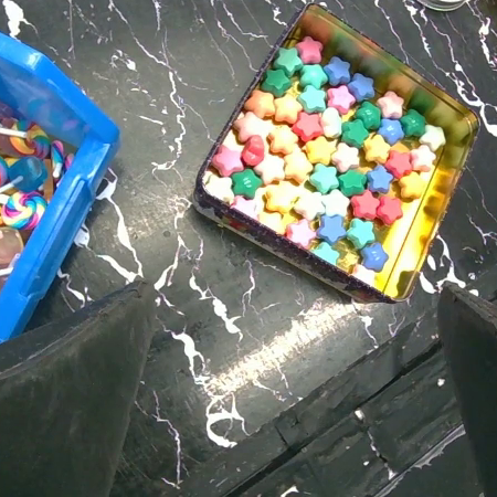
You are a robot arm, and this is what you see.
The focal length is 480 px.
### Please report the left/right offset of the blue bin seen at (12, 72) from the gripper. (Unit: inches) No need to be exact. Return JSON. Use signs: + is left.
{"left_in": 6}

### Along the gripper's axis, how far is the blue bin ahead of the jaws? (Unit: inches) No need to be exact. Return JSON.
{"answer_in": 5}

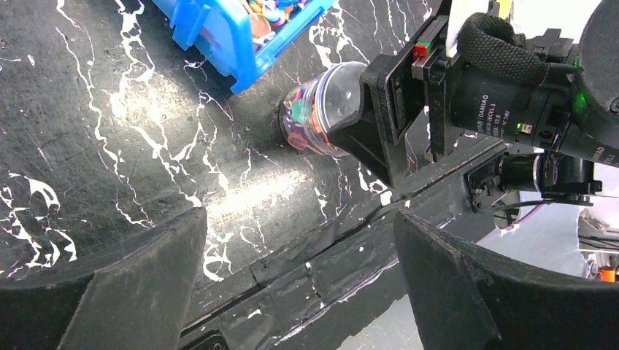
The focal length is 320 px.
### Along the gripper's axis, how far is the blue bin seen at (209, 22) ahead of the jaws? (Unit: inches) No need to be exact. Return JSON.
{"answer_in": 6}

